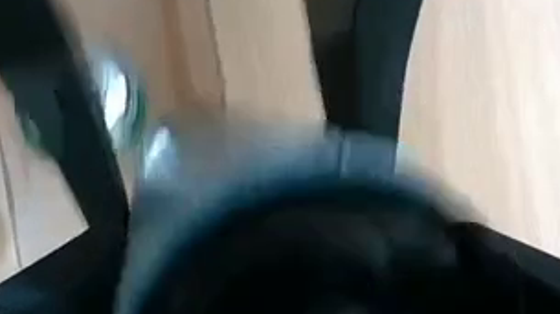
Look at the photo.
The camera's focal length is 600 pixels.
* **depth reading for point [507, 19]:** 311 mm
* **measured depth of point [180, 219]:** 77 mm
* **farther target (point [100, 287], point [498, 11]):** point [498, 11]
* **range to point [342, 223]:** 78 mm
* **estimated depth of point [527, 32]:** 313 mm
